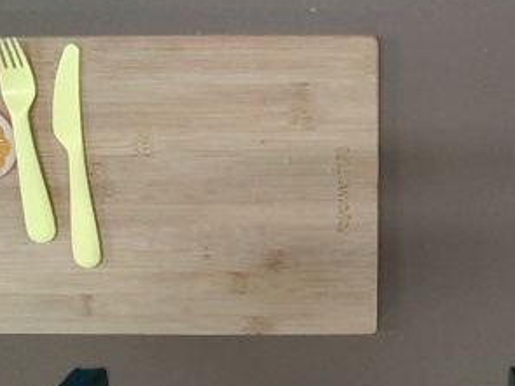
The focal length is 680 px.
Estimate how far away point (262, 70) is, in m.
0.510
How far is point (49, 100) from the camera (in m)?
0.511
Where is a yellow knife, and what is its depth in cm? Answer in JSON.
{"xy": [65, 91], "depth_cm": 50.9}
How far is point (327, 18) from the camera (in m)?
0.515
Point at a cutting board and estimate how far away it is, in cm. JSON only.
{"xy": [233, 145], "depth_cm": 52.0}
